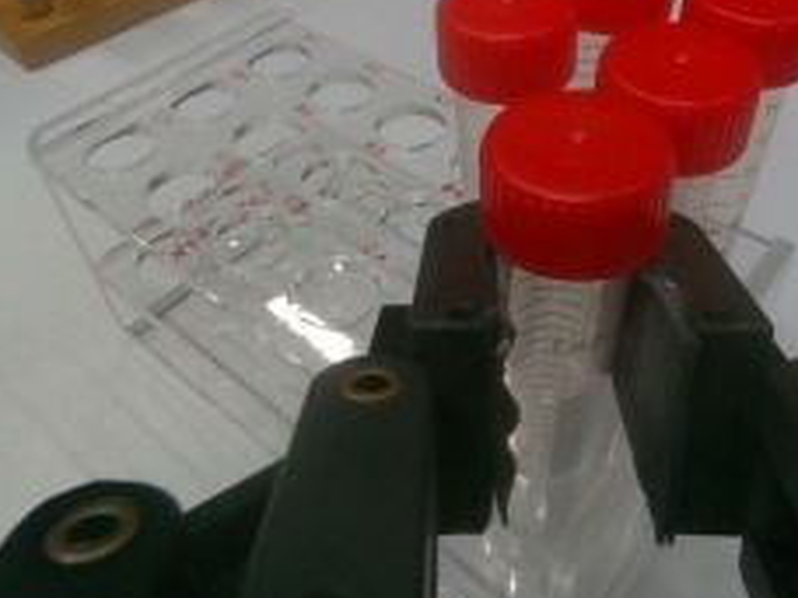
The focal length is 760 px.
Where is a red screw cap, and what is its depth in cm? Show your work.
Pixel: (579, 155)
Endpoints: (481, 185), (670, 185)
Apparent size = 670 - 481 = 189 px
Actual size ≈ 1.7 cm
Distance from the camera = focal length * actual size / apparent size = 760 * 1.7 / 189 = 6.8 cm
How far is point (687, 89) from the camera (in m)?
0.079
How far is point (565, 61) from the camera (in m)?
0.105
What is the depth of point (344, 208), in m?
0.162
